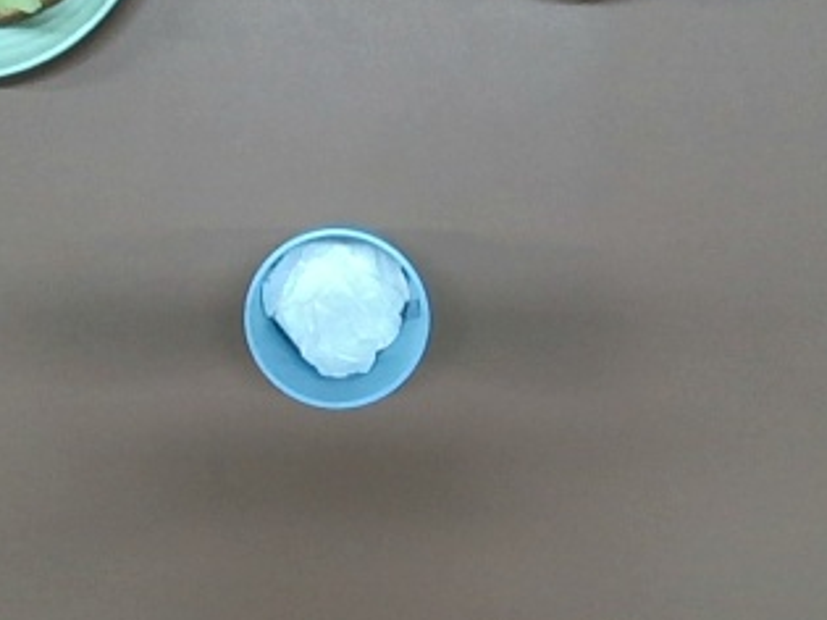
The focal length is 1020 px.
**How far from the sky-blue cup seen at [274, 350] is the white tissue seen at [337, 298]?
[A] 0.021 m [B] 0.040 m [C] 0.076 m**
[B] 0.040 m

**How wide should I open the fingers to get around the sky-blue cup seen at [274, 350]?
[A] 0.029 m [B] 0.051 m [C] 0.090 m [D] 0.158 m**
[C] 0.090 m

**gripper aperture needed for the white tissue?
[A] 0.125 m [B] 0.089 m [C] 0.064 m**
[C] 0.064 m

